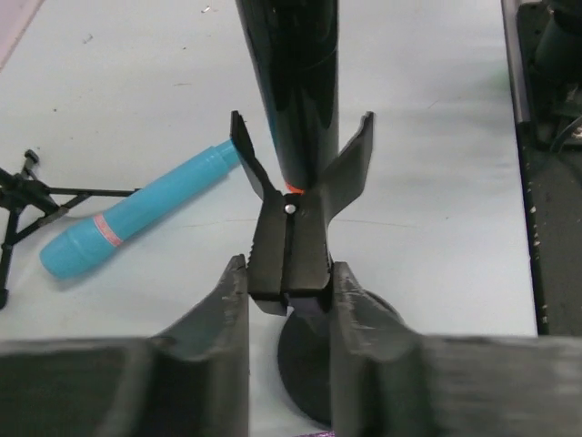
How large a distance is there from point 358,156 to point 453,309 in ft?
0.745

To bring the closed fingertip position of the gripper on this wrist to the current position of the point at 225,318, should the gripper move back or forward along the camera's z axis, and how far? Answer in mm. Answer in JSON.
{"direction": "back", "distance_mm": 61}

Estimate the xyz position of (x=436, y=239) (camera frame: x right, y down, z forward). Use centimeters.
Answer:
(13.3, 1.9, 35.2)

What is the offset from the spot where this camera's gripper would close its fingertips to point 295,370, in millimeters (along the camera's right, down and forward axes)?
(1, 104, 166)

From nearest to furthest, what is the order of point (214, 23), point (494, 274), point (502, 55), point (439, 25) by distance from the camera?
point (494, 274), point (502, 55), point (439, 25), point (214, 23)

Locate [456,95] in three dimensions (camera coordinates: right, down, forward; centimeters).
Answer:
(18.0, -13.4, 41.8)

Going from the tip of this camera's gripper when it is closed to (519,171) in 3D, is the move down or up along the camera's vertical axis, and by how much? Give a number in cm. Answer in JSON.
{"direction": "up", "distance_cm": 6.4}

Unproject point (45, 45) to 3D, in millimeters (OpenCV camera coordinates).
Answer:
(-379, -267, 607)

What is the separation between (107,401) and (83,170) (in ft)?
1.657

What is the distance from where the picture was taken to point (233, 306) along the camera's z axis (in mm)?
97

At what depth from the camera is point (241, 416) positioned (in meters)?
0.079

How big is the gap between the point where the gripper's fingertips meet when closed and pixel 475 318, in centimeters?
23.4

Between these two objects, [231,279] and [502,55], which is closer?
[231,279]

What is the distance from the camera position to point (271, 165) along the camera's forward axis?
0.424m

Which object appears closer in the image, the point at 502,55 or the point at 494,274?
the point at 494,274

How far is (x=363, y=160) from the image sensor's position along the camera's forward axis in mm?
157

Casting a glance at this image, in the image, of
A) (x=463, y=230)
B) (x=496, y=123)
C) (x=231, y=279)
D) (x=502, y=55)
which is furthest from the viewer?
(x=502, y=55)

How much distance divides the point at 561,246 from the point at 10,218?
51.7cm

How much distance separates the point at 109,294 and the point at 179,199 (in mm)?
116

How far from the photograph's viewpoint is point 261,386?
327mm

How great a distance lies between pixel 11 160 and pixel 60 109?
9.1 cm

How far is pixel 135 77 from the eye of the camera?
532mm

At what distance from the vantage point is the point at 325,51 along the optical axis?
0.425ft

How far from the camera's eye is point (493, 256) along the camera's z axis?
0.336 meters

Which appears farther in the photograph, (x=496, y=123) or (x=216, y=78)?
(x=216, y=78)

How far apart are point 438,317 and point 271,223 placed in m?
0.241

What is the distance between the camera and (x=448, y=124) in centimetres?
40.4
